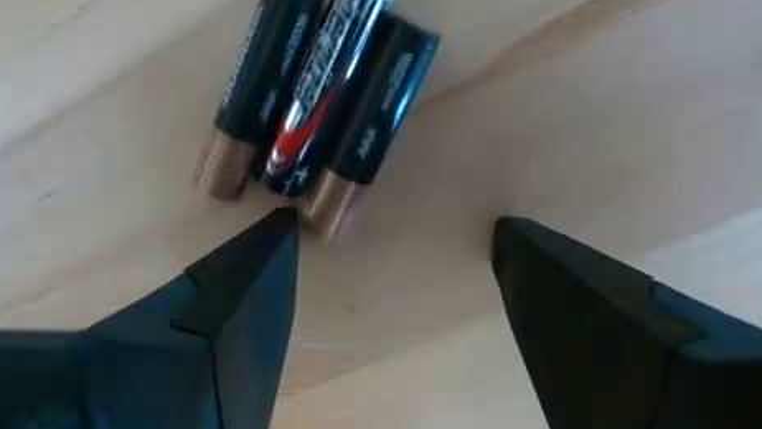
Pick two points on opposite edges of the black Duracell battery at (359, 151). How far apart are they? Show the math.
Physical span ≈ 4.3 cm
Endpoints: (323, 237), (413, 26)
Span in the image = √((413 − 323)² + (237 − 26)²) = 229 px
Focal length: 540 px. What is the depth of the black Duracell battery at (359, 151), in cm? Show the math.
Depth = focal length × physical span ÷ span in the image = 540 × 4.3 ÷ 229 = 10.1 cm
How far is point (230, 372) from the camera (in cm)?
6.5
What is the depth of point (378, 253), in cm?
10.9
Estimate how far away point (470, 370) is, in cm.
11.6
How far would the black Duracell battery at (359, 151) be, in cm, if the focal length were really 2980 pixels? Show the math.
Depth = focal length × physical span ÷ span in the image = 2980 × 4.3 ÷ 229 = 56.0 cm
